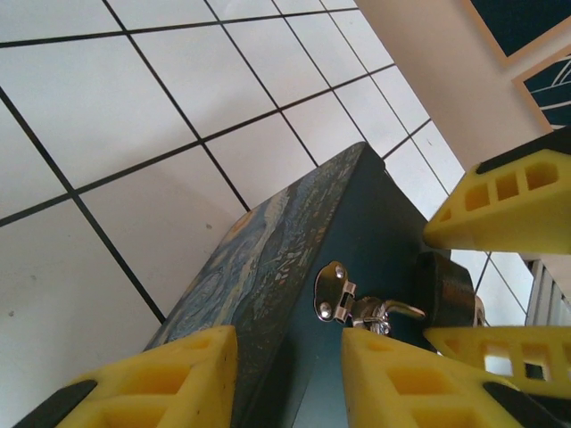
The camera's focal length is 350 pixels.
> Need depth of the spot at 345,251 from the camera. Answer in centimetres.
I'd say 12.8 centimetres.
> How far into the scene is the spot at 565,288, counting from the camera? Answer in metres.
The depth is 0.592 metres.
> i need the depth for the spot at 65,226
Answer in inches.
It's roughly 7.7 inches from the lens.
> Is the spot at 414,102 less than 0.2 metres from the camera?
no
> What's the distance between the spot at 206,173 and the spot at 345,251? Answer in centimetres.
Just about 16.3 centimetres.
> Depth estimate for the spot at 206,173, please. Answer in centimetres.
Roughly 26.3 centimetres.
